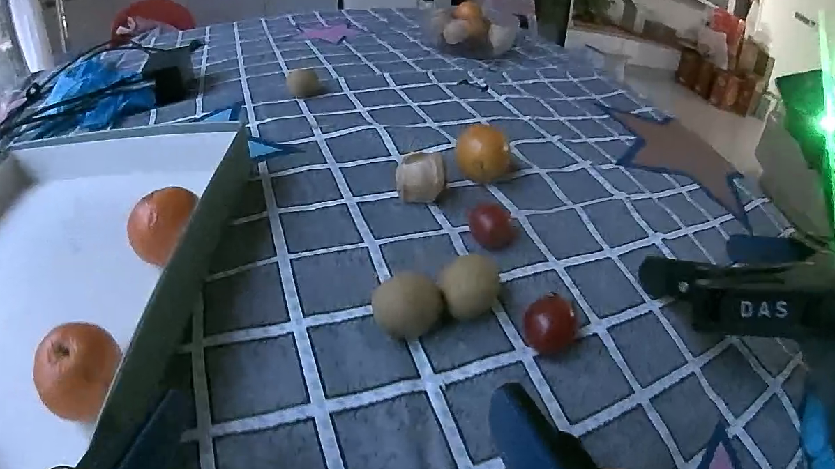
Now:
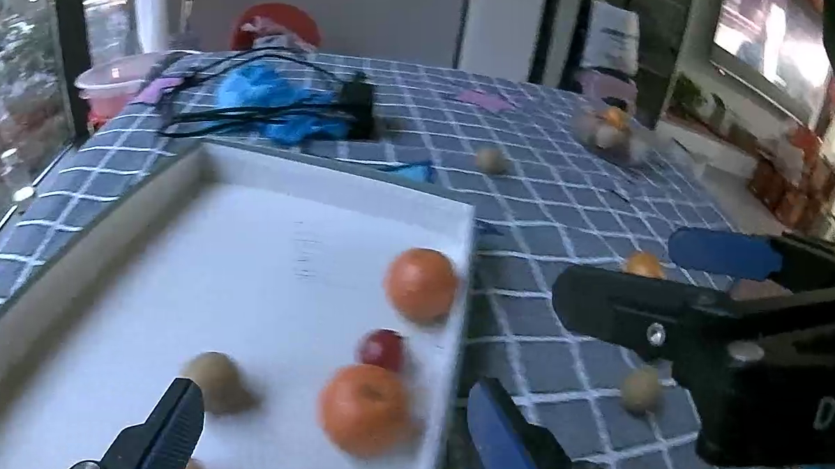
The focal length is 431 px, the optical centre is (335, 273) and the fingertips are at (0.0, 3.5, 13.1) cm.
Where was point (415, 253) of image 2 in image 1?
[152, 194]
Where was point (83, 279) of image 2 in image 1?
out of view
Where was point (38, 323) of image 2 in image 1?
out of view
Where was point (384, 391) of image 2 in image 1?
[68, 345]
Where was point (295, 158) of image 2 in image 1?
[85, 139]
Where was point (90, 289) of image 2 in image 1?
out of view
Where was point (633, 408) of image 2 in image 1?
[465, 314]
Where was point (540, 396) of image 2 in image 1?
[317, 317]
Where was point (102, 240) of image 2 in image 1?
out of view
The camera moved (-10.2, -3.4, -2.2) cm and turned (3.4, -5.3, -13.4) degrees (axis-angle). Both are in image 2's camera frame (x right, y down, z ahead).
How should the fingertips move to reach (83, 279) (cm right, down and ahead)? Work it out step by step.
Match in image 1: out of view, so can't triangulate
Depth ≈ 21.9 cm
Right of the camera ≈ -14.6 cm
Down from the camera ≈ 0.3 cm
From the fingertips = (right, down, depth) - fingertips = (-14.6, 0.3, 21.9) - (0.0, 3.5, 13.1) = (-14.6, -3.2, 8.8) cm
Would the fingertips close on that exact spot? no
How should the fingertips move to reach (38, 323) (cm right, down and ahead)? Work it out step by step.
Match in image 1: out of view, so can't triangulate
Depth ≈ 18.9 cm
Right of the camera ≈ -15.8 cm
Down from the camera ≈ 2.7 cm
From the fingertips = (right, down, depth) - fingertips = (-15.8, 2.7, 18.9) - (0.0, 3.5, 13.1) = (-15.8, -0.8, 5.8) cm
Would the fingertips close on that exact spot? no
